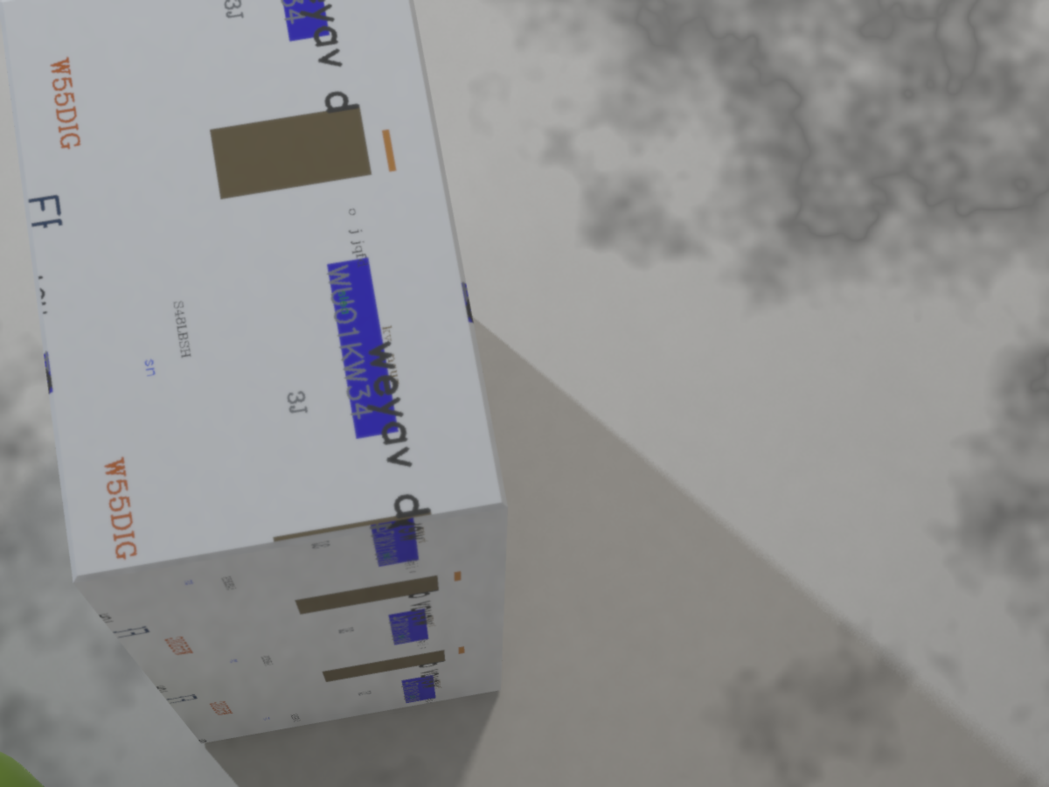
<question>How far apart, point to point, are the box at (x=260, y=353) and the spot at (x=56, y=377) in inches? Use a full sentence.</question>
<answer>The direct distance between the box at (x=260, y=353) and the spot at (x=56, y=377) works out to 1.2 in.</answer>
<question>Can you tell how far the spot at (x=50, y=442) is from the camera in inches? Use a full sentence.</question>
<answer>The camera is separated from the spot at (x=50, y=442) by 20.1 in.</answer>
<question>In this picture, how far from the camera is the box at (x=260, y=353) in inches? Use a full sentence.</question>
<answer>The depth of the box at (x=260, y=353) is 13.7 in.</answer>
